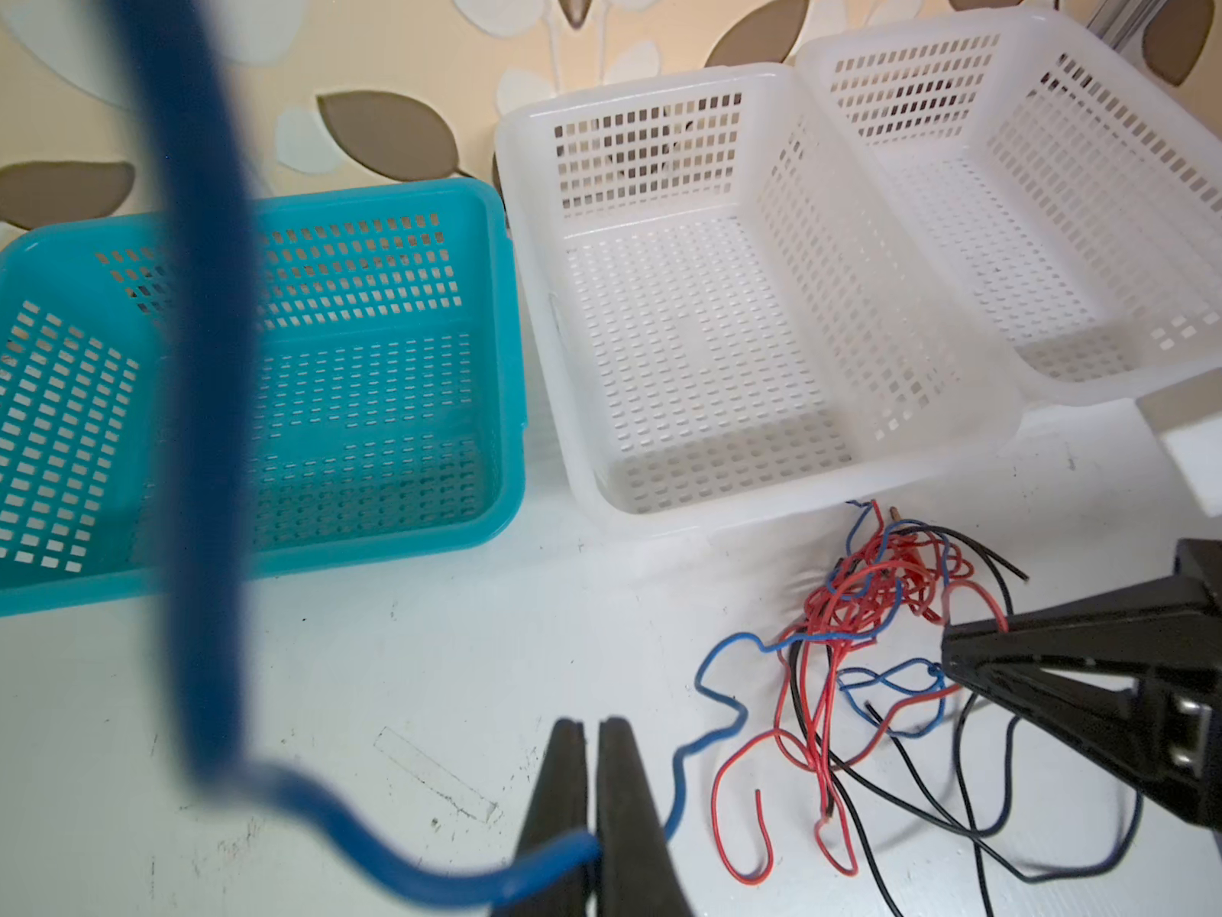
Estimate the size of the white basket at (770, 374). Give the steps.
True size ≈ 25.8 cm
Edges: (535, 338), (918, 247)
Apparent size = √((918 - 535)² + (338 - 247)²) = 394 px
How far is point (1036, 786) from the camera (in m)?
0.303
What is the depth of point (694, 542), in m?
0.368
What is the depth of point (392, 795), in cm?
30.9
